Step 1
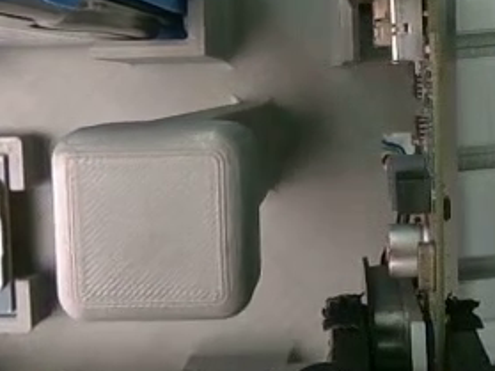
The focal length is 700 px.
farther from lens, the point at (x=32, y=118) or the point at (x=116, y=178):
The point at (x=32, y=118)
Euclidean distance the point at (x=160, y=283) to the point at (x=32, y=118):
16.1 cm
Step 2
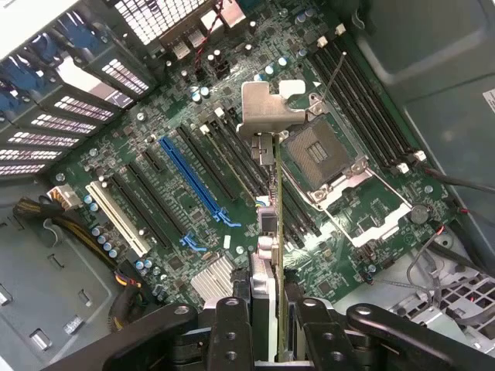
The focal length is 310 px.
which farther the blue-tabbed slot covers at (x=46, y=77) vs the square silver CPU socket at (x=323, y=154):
The square silver CPU socket
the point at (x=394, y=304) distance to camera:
34.2 cm
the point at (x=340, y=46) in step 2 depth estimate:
29.2 cm
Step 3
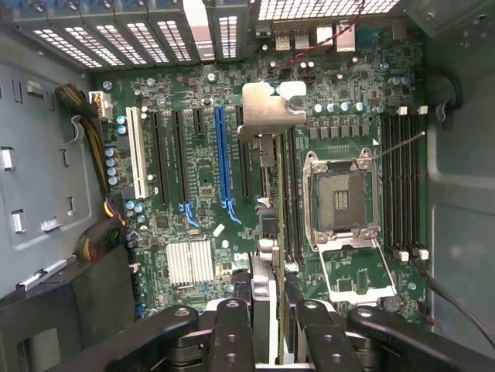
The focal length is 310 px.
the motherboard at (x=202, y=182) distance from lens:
30.3 cm
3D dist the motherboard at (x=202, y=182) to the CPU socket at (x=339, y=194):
13.8 cm
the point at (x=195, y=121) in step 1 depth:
11.2 cm
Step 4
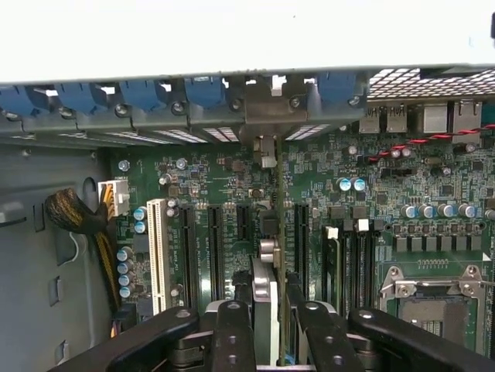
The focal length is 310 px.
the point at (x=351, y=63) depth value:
6.5 cm
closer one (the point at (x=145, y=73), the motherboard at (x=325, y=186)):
The point at (x=145, y=73)
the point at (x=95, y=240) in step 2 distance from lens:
30.0 cm
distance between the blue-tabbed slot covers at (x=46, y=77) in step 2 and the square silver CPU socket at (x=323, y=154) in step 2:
23.5 cm
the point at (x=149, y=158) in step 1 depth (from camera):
10.4 cm
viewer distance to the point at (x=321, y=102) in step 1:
23.8 cm
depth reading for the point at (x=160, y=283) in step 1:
10.7 cm
